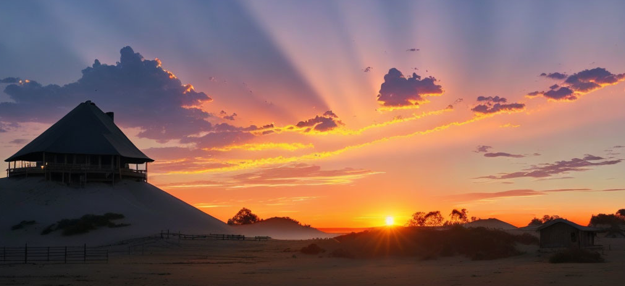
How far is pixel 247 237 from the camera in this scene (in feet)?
244

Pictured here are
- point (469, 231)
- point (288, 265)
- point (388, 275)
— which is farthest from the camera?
point (469, 231)

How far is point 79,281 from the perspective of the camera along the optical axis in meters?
30.4

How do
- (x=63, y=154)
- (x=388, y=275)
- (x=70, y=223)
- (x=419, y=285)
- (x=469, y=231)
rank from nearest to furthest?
1. (x=419, y=285)
2. (x=388, y=275)
3. (x=469, y=231)
4. (x=70, y=223)
5. (x=63, y=154)

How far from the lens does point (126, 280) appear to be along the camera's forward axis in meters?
31.4

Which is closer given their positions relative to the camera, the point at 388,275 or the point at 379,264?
the point at 388,275

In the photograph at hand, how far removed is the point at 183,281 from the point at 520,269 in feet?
69.3

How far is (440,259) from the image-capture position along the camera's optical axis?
4865 centimetres

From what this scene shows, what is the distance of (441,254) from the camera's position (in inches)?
1962

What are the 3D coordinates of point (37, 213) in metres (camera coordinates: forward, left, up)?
(69.42, 33.59, -8.62)

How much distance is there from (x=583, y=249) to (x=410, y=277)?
16915mm

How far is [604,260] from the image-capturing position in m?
40.2

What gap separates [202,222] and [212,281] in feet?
158

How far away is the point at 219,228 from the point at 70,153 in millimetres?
23215

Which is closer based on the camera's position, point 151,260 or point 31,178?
point 151,260

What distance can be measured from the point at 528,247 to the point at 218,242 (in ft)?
107

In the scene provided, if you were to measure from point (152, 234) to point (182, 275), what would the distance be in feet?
108

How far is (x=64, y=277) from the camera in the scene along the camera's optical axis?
3263 cm

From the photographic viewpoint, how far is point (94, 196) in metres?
75.6

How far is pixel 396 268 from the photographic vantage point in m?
41.1

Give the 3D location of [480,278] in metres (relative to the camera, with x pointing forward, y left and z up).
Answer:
(31.32, -9.29, -7.46)

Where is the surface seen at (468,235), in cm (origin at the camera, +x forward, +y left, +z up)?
(5163, -1418, -837)

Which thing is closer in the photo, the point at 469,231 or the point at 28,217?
the point at 469,231
